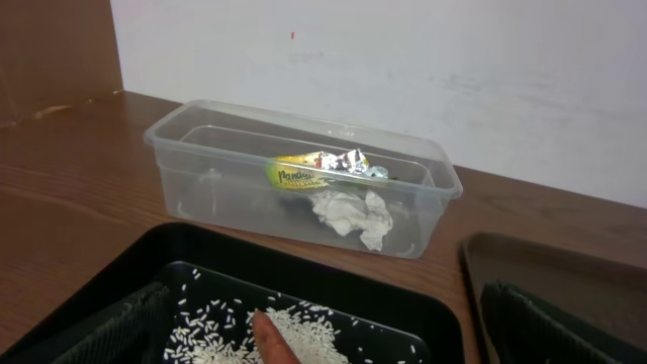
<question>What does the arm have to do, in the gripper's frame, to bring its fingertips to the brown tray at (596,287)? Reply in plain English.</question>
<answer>In gripper coordinates, the offset from the fingertips to the brown tray at (596,287) is 310 mm right, 199 mm down and 211 mm forward.</answer>
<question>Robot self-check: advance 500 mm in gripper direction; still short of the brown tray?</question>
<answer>No</answer>
